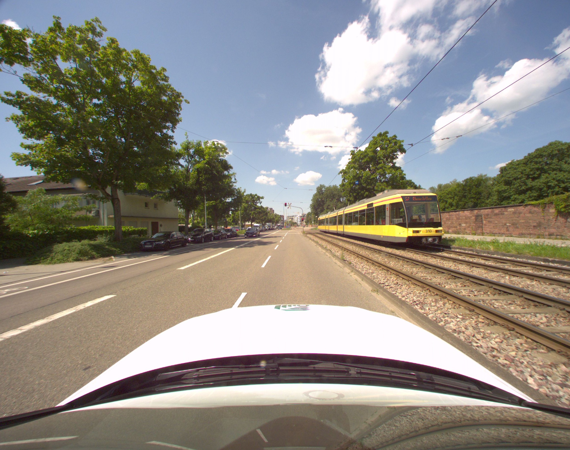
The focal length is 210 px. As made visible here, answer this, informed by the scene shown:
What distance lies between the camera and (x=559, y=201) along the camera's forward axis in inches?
447

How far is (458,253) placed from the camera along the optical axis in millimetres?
9928

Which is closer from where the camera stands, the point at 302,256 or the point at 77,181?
the point at 302,256

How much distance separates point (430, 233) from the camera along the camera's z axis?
34.5 ft

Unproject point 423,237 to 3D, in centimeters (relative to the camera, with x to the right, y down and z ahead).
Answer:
(710, 73, 1124)

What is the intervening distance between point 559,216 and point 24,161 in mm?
29588

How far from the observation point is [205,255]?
38.7ft

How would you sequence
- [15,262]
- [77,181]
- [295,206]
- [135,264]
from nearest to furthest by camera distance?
[135,264]
[15,262]
[77,181]
[295,206]

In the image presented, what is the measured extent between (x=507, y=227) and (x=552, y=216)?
8.63 feet

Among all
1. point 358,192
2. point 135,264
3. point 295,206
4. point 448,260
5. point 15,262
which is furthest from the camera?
point 295,206

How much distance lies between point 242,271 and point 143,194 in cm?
2704

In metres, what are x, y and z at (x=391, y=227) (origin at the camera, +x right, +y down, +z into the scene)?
(5.96, 0.22, 12.42)

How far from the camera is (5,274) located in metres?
8.49

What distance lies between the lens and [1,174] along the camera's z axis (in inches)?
467

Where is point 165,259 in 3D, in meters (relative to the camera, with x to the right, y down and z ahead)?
(-6.37, 1.80, 11.00)

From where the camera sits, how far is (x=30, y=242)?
43.8 feet

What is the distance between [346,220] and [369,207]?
7.26 m

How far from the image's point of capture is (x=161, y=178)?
671 inches

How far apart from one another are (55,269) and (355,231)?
62.7ft

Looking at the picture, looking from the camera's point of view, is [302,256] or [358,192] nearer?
[302,256]

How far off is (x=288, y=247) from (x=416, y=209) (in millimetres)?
9003

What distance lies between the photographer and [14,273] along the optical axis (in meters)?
8.81

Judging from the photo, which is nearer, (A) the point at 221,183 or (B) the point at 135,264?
(B) the point at 135,264
